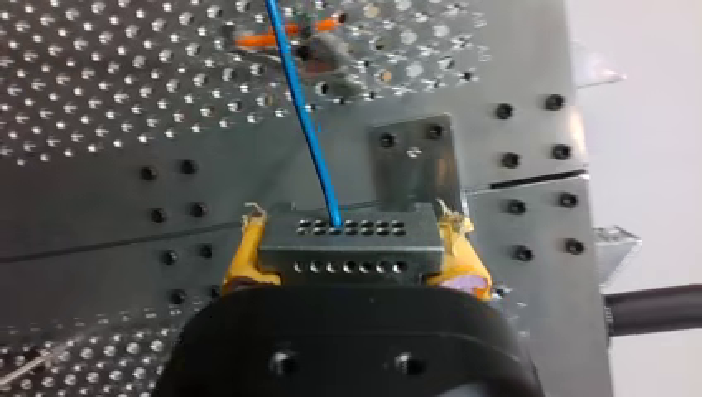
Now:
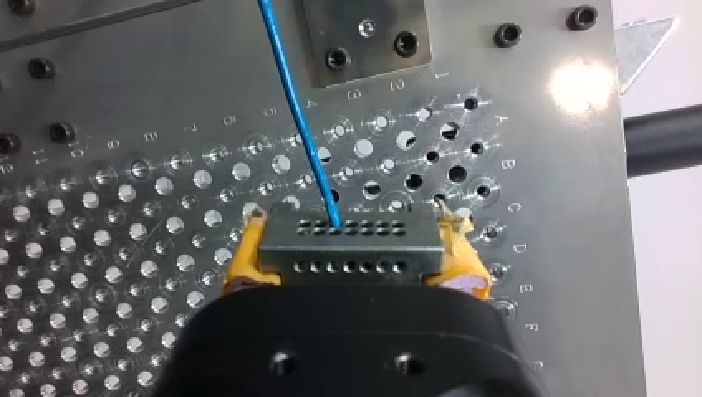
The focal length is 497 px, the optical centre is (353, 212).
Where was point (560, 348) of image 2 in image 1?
out of view
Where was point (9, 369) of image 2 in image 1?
out of view
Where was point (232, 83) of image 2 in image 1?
hidden
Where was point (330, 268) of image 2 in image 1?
moved
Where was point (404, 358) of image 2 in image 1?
on the gripper
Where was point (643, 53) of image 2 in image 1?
[620, 258]
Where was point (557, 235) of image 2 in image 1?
[559, 380]
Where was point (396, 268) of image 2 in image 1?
moved
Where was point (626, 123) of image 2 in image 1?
[610, 298]
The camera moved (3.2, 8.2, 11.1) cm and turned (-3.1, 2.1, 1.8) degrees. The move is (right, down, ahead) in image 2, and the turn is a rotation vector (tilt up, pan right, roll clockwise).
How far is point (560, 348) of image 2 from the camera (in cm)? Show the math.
Same point in image 1: out of view, so can't triangulate
Depth: about 26.3 cm
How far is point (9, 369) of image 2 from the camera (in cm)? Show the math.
Same point in image 1: out of view, so can't triangulate
Depth: about 28.0 cm
